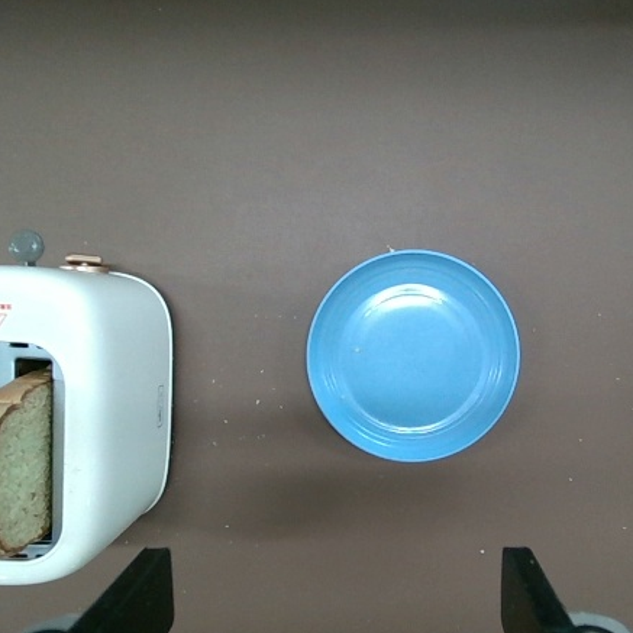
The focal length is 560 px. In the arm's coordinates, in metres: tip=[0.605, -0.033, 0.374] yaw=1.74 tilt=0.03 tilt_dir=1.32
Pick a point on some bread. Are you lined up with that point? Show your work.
Bread: at (3, 443)
Where the gripper would land: (353, 373)
Offset right in the image ~ -0.206 m
Offset up in the image ~ -0.007 m
Image right, in the arm's axes = (cos(yaw), sin(yaw)) = (cos(1.74), sin(1.74)) = (-0.168, 0.986)
Image up, in the arm's axes = (-sin(yaw), cos(yaw)) = (-0.986, -0.168)
Move = offset right * image right + offset up * image up = -0.206 * (-0.168, 0.986) + (-0.007) * (-0.986, -0.168) = (0.042, -0.202) m
Target = tip + move = (0.605, -0.033) + (0.042, -0.202) = (0.647, -0.235) m
Distance to move = sqrt(0.042**2 + (-0.202)**2) = 0.206 m
Lined up (within 0.02 m)? 0.206 >= 0.02, so no
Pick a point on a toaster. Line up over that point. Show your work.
Toaster: at (3, 320)
Where the gripper would land: (353, 373)
Offset right in the image ~ -0.231 m
Offset up in the image ~ 0.064 m
Image right, in the arm's axes = (cos(yaw), sin(yaw)) = (cos(1.74), sin(1.74)) = (-0.168, 0.986)
Image up, in the arm's axes = (-sin(yaw), cos(yaw)) = (-0.986, -0.168)
Move = offset right * image right + offset up * image up = -0.231 * (-0.168, 0.986) + 0.064 * (-0.986, -0.168) = (-0.024, -0.239) m
Target = tip + move = (0.605, -0.033) + (-0.024, -0.239) = (0.581, -0.272) m
Distance to move = sqrt((-0.024)**2 + (-0.239)**2) = 0.240 m
Lined up to begin with (within 0.02 m)? 0.240 >= 0.02, so no
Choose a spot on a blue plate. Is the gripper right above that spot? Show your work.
Blue plate: at (413, 338)
Where the gripper would land: (353, 373)
Offset right in the image ~ 0.058 m
Offset up in the image ~ 0.034 m
Image right, in the arm's axes = (cos(yaw), sin(yaw)) = (cos(1.74), sin(1.74)) = (-0.168, 0.986)
Image up, in the arm's axes = (-sin(yaw), cos(yaw)) = (-0.986, -0.168)
Move = offset right * image right + offset up * image up = 0.058 * (-0.168, 0.986) + 0.034 * (-0.986, -0.168) = (-0.043, 0.051) m
Target = tip + move = (0.605, -0.033) + (-0.043, 0.051) = (0.562, 0.018) m
Distance to move = sqrt((-0.043)**2 + 0.051**2) = 0.067 m
Lined up (within 0.02 m)? 0.067 >= 0.02, so no
